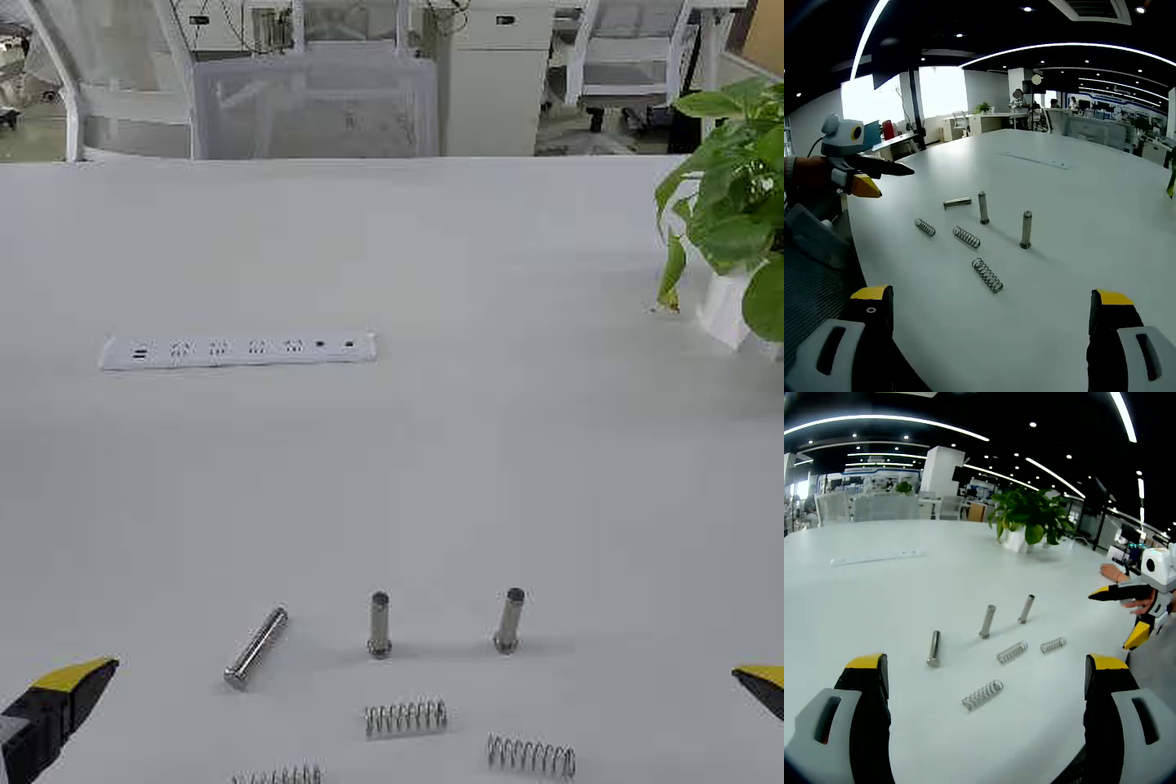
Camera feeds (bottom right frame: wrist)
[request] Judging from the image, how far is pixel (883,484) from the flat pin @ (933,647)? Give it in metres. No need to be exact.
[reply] 6.03
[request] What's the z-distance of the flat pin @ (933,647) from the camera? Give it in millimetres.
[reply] 214
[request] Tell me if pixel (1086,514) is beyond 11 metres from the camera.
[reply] No.
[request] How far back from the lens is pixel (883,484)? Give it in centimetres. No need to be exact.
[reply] 419
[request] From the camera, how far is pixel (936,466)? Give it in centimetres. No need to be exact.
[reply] 405
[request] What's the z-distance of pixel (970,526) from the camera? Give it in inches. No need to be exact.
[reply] 42
